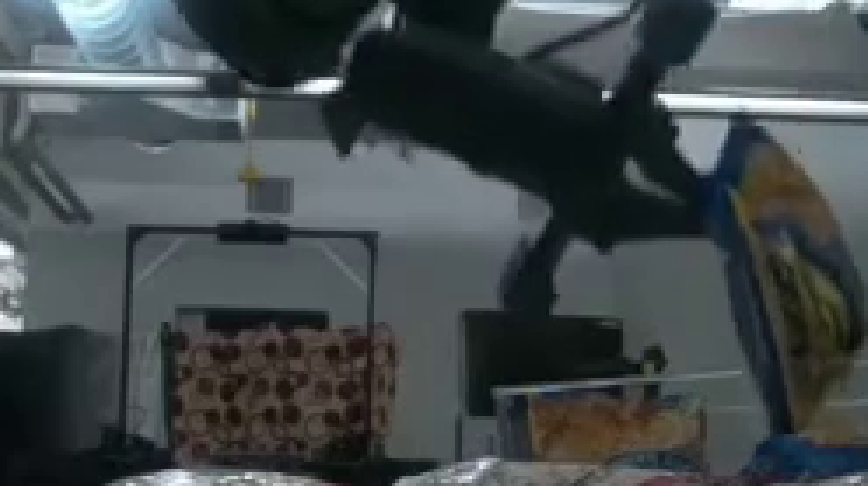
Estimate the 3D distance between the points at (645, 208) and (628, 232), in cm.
1.4
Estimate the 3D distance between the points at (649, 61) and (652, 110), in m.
0.034
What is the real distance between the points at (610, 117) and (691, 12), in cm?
6.1
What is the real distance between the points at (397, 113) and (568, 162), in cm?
8.5
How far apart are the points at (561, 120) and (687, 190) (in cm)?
7.3
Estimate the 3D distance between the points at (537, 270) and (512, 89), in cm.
9.2
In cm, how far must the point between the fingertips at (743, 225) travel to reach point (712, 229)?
2.2
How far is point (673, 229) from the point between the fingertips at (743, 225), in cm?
4.4
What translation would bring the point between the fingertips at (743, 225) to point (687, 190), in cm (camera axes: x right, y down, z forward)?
-3.7, -1.3, -2.8
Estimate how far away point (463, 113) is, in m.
0.537
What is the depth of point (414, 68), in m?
0.530
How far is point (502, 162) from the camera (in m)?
0.550
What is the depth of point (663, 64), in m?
0.518
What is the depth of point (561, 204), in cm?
55.5
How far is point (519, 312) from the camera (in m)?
0.582
